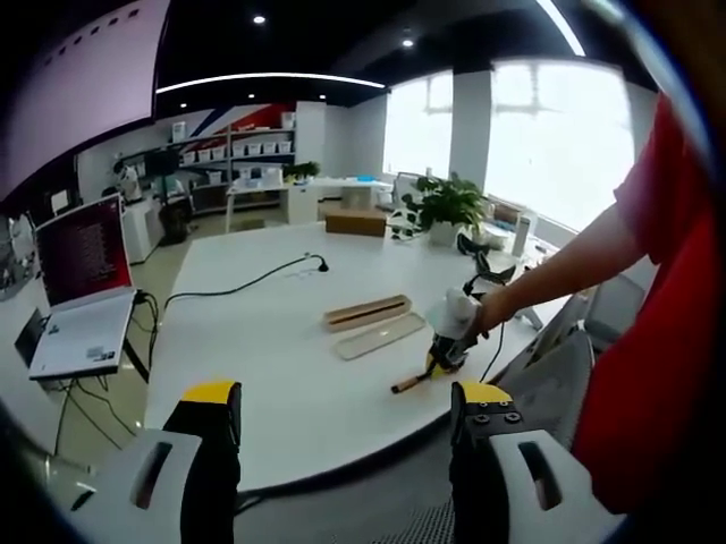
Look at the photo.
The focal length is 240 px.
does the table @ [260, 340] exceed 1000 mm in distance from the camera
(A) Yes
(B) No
B
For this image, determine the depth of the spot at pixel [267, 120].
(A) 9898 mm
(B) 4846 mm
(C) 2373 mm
B
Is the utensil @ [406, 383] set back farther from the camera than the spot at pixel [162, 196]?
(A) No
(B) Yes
A
